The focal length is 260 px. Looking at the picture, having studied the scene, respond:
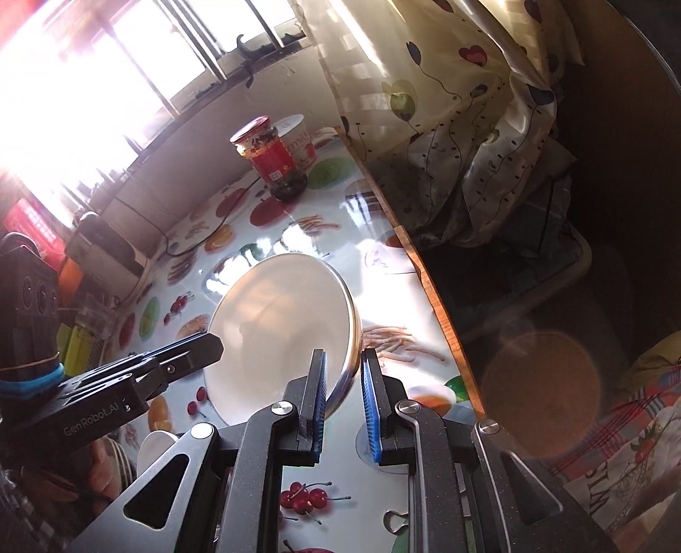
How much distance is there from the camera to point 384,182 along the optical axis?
20.95 inches

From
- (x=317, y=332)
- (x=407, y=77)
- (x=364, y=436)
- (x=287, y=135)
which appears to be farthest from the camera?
(x=287, y=135)

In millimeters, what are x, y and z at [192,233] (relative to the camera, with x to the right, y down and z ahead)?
(-335, -126, 515)

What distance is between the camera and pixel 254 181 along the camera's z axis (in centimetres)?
51.1

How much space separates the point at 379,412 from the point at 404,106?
42.2 cm

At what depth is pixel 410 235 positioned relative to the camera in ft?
1.623

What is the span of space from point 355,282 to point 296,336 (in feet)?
0.365

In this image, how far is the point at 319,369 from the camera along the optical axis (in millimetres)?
104

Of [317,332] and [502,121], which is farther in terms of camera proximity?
[502,121]

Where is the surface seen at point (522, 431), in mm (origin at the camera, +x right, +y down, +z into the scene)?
(398, 310, 406)

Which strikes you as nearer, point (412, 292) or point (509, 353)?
point (412, 292)

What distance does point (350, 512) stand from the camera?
149mm

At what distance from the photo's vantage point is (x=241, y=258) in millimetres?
369

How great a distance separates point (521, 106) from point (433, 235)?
0.295 m

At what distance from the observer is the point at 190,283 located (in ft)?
1.319

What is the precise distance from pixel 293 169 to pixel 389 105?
19.4 cm

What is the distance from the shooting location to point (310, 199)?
0.375 metres

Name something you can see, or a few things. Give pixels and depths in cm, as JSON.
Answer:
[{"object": "white tub", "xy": [298, 141], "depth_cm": 39.2}]
